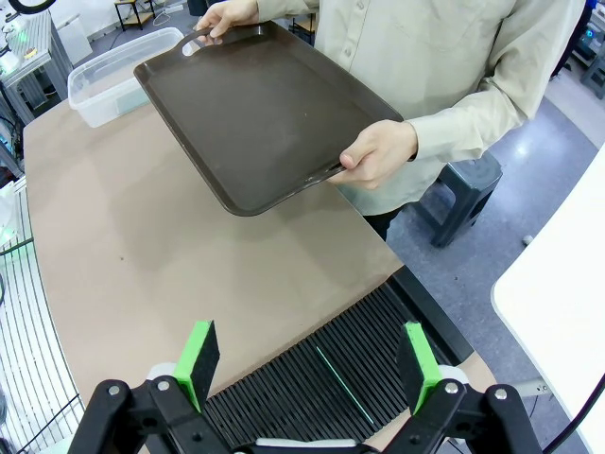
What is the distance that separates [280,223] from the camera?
60.1 cm

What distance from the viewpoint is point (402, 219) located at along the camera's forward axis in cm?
159.8

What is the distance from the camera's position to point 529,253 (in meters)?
0.587

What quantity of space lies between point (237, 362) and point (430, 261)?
1227mm

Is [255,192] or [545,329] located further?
[545,329]

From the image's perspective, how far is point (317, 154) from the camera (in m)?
0.448

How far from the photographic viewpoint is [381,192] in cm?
68.2

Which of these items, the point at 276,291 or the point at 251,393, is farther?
the point at 276,291

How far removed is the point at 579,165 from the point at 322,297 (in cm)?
249.8

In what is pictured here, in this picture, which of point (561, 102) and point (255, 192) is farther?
point (561, 102)

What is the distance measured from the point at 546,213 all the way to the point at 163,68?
6.769ft

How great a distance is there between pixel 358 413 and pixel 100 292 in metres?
0.478

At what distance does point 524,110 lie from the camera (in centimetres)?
42.0

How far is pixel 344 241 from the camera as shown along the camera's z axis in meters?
0.589

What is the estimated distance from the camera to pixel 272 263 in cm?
56.5

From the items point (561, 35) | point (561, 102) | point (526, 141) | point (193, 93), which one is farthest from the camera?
point (561, 102)

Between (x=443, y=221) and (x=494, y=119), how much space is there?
118.2 cm

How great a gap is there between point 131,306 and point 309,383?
1.053 ft

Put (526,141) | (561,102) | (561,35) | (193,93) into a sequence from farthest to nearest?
(561,102) > (526,141) > (193,93) > (561,35)

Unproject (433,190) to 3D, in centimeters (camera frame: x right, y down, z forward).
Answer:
(66.7, -22.4, 163.4)

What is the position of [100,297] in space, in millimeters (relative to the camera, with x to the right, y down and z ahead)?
(-360, 112, 523)

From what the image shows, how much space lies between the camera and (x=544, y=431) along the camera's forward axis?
1072mm

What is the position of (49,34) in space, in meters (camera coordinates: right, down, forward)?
(-1.480, -1.170, 1.321)
